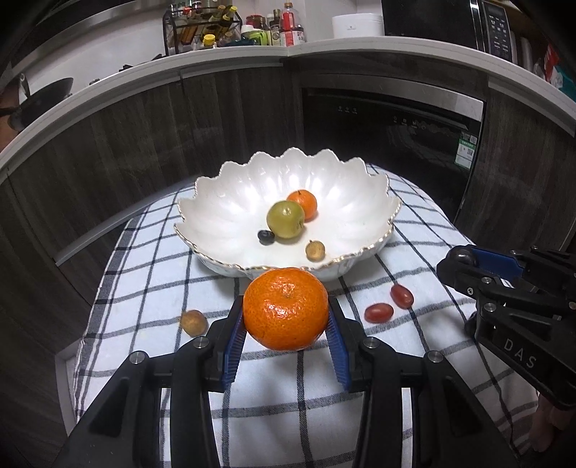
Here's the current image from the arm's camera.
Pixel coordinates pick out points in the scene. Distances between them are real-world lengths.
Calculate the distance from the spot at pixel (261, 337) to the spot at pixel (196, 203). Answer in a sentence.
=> It's about 25.3 centimeters.
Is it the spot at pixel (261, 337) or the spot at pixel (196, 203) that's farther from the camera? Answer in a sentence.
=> The farther one is the spot at pixel (196, 203).
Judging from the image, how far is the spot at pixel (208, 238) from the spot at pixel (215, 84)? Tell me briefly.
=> Straight line: 52.6 centimeters.
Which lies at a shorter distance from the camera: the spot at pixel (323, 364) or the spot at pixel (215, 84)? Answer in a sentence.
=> The closer one is the spot at pixel (323, 364).
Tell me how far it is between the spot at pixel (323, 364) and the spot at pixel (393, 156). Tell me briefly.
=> Straight line: 56.9 centimeters.
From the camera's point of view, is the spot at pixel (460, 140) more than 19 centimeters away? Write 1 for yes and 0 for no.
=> 1
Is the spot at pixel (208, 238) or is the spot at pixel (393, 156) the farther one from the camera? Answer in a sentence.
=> The spot at pixel (393, 156) is deeper.
